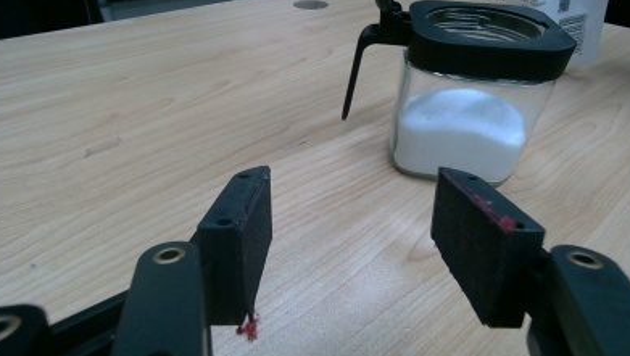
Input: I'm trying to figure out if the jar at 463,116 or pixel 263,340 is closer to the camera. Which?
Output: Pixel 263,340.
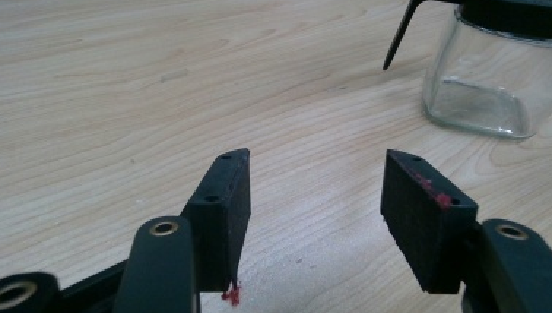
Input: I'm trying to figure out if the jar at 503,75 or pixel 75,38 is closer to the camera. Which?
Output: The jar at 503,75.
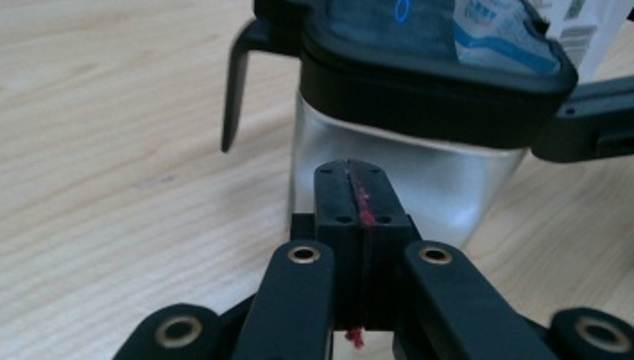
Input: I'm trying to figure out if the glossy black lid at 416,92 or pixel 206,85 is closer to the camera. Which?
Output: The glossy black lid at 416,92.
